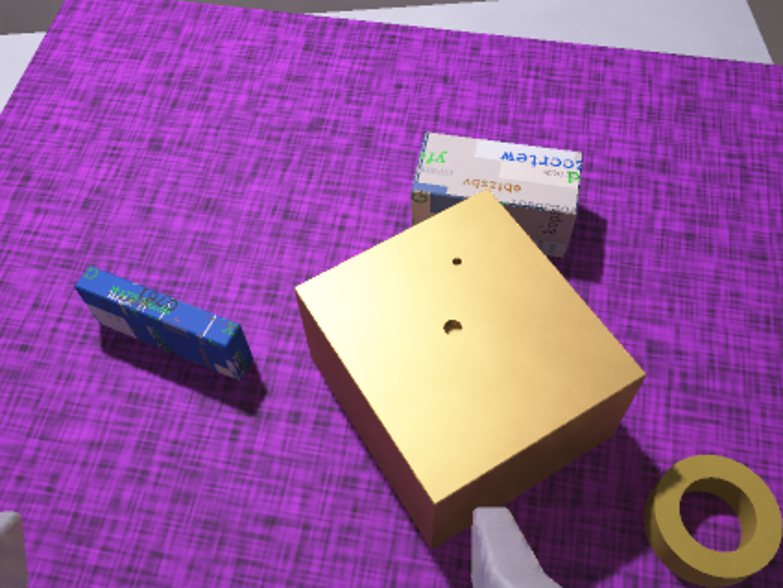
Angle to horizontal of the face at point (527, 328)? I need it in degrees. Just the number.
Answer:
0
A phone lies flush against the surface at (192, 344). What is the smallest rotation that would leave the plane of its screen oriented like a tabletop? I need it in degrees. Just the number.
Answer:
90
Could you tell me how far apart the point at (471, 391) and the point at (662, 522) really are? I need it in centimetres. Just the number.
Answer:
10.2
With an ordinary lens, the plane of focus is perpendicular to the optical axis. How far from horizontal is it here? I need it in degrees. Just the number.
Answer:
31
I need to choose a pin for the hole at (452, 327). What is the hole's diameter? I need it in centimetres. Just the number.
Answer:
0.8
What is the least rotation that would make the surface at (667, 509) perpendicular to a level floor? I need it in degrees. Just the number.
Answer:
90
